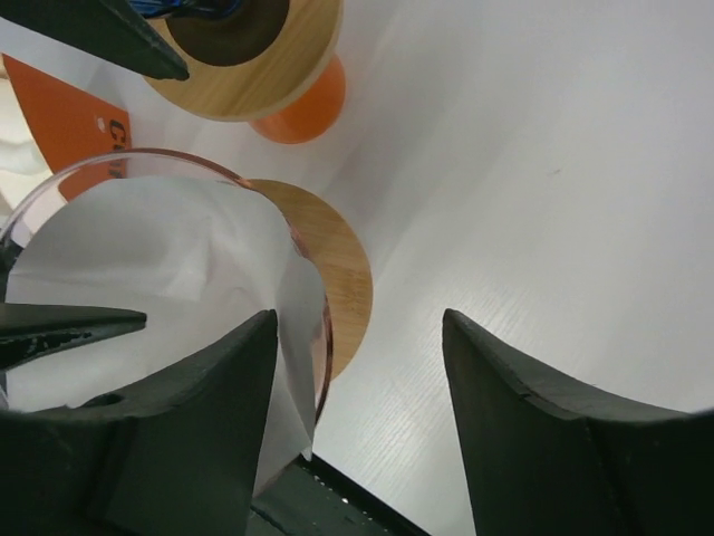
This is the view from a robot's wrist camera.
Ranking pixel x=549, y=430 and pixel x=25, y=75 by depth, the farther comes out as pixel x=25, y=75.
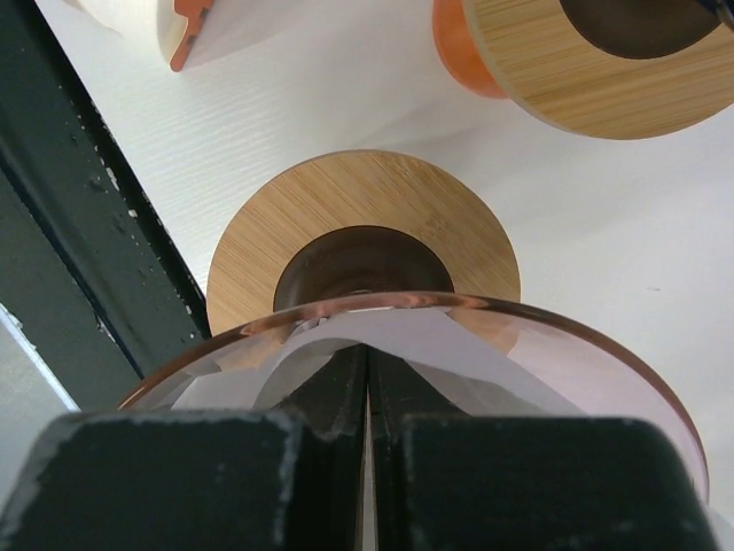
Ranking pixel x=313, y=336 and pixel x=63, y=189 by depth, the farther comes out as pixel x=63, y=189.
